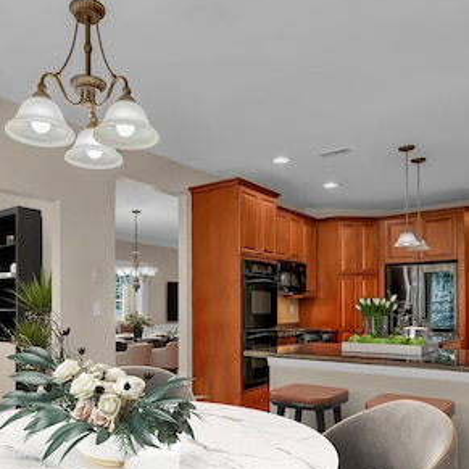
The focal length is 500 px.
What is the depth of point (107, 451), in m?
1.227
